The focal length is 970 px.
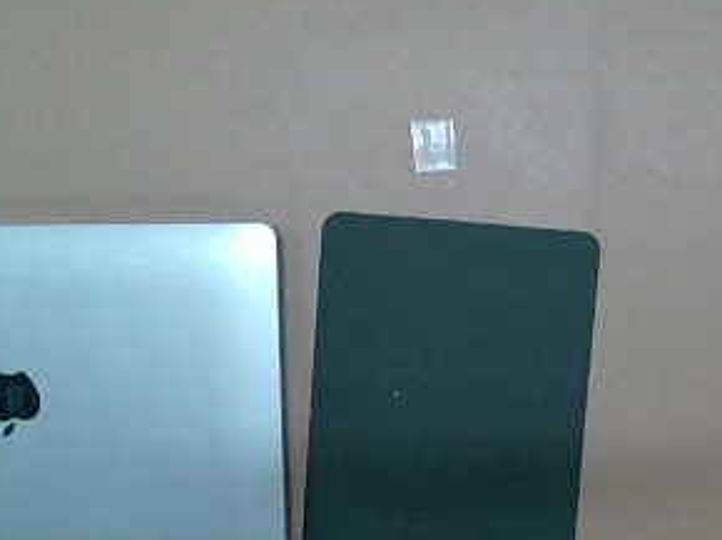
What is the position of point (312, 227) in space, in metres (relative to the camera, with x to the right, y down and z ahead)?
(-0.026, -0.024, 0.582)

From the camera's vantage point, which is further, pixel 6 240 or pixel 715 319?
pixel 6 240

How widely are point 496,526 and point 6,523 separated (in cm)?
28.8

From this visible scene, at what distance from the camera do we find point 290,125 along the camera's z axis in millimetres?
583

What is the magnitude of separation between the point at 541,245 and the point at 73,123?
0.919 ft

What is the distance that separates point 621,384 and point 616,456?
0.144 feet

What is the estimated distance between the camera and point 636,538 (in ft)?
1.825

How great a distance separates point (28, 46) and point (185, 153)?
0.352 feet

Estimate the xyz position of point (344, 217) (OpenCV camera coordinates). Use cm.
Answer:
(-0.7, -3.0, 57.9)

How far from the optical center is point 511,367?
0.565m

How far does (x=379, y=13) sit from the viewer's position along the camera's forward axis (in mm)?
575

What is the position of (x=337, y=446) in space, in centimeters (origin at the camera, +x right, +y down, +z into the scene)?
(-1.3, 10.6, 58.1)

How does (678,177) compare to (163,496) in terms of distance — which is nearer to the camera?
(678,177)

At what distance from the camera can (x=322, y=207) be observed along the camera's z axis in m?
0.581

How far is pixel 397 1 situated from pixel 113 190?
0.198m

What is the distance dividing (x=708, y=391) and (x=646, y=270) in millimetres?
83

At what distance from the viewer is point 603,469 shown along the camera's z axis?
1.833 ft

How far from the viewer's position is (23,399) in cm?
59.6

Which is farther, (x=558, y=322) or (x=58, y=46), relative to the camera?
(x=58, y=46)

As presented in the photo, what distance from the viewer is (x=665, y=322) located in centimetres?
55.2

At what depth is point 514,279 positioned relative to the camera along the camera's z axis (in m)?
0.564
